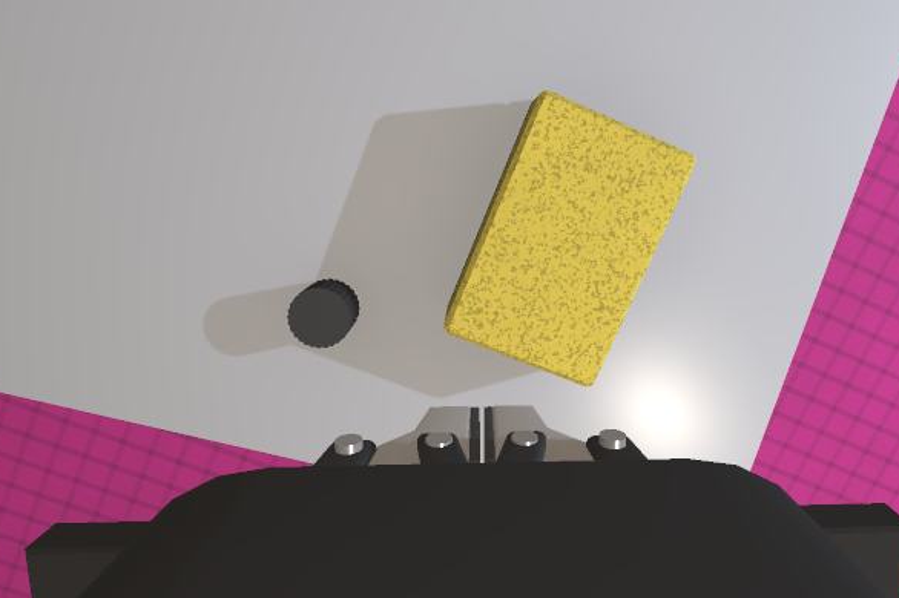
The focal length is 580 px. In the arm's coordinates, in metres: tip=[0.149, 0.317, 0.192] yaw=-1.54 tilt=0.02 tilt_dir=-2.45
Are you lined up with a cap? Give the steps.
Cap: pixel (322, 313)
Where the gripper would land: (477, 309)
Gap right in the image: about -0.061 m
Gap up in the image: about -0.005 m
Image right, in the arm's axes = (cos(yaw), sin(yaw)) = (cos(-1.54), sin(-1.54)) = (0.031, -1.000)
Image up, in the arm's axes = (-sin(yaw), cos(yaw)) = (1.000, 0.031)
Move = gap right * image right + gap up * image up = -0.061 * (0.031, -1.000) + (-0.005) * (1.000, 0.031) = (-0.007, 0.061) m
Target = tip + move = (0.149, 0.317) + (-0.007, 0.061) = (0.142, 0.378) m
Distance to move = sqrt((-0.007)^2 + 0.061^2) = 0.061 m
Lined up (within 0.02 m)? 0.061 >= 0.02, so no
